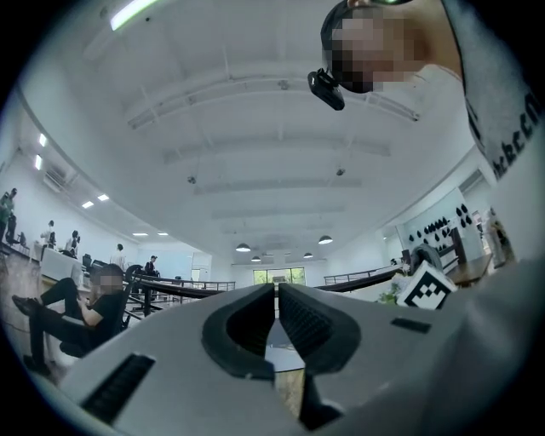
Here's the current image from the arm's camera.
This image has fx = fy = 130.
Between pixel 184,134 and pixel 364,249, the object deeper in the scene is pixel 364,249.
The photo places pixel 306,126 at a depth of 2.1 metres.
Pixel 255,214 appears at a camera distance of 4.7 metres.
